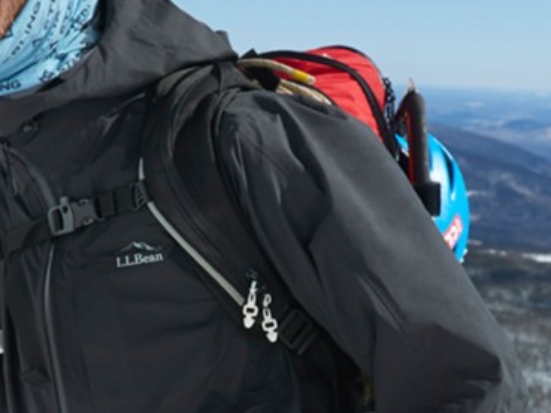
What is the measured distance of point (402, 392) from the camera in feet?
7.36

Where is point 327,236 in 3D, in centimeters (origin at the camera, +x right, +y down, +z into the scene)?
(9, 5, 225)

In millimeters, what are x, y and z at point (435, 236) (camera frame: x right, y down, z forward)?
(290, 55, 2302)

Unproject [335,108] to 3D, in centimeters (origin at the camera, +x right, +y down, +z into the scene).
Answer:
(11, -19, 243)

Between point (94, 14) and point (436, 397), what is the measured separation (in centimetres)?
112

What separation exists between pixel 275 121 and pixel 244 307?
359mm

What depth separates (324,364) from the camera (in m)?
2.51

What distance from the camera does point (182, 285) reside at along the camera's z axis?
2414 millimetres

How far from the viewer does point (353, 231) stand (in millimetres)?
2229

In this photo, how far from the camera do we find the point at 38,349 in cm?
263

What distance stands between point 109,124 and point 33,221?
27cm

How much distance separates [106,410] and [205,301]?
0.32m

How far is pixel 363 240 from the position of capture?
2227 mm

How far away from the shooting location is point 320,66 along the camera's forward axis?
276cm

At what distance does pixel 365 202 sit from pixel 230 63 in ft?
1.50

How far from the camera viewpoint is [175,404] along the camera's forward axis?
245 cm

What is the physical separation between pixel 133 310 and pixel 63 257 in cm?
20

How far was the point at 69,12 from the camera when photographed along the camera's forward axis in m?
2.56
